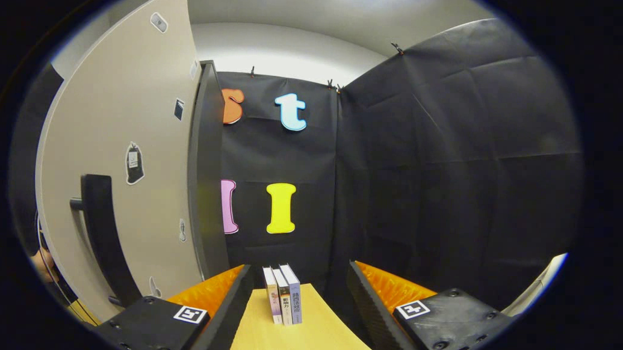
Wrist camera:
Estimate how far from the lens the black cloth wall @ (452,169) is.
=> 50.6 cm from the camera.
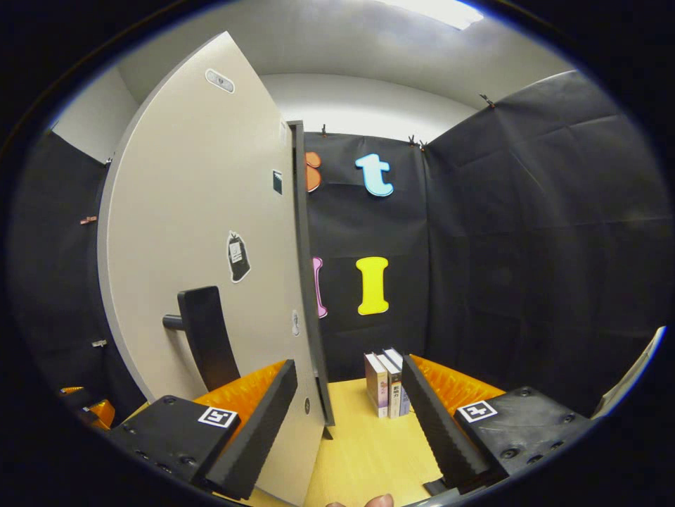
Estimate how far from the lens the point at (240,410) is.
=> 7.2 cm from the camera.
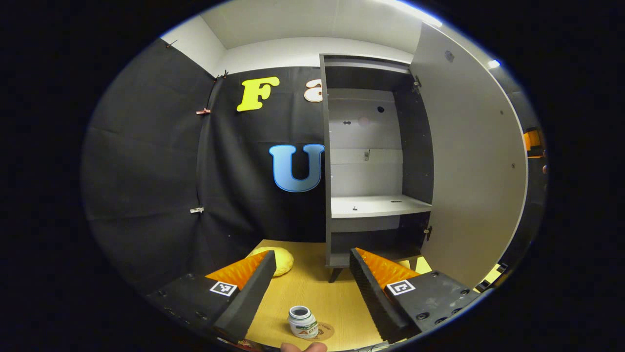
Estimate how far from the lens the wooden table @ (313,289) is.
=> 44.1 cm from the camera.
